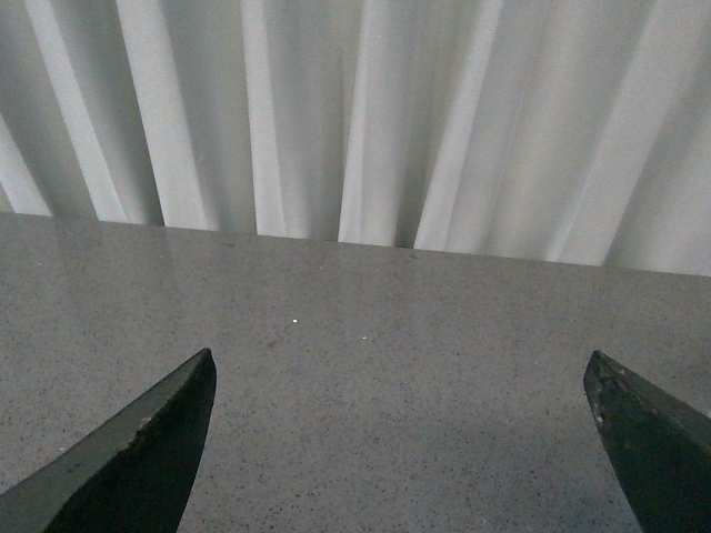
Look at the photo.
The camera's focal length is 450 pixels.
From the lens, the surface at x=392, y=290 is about 59.6cm away.
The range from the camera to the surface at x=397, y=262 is 66.0cm.
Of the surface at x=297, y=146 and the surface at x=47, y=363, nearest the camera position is the surface at x=47, y=363.
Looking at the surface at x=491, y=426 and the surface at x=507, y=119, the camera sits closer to the surface at x=491, y=426.
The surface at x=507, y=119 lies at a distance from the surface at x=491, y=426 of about 37.6cm.
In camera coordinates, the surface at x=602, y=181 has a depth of 57.9cm.
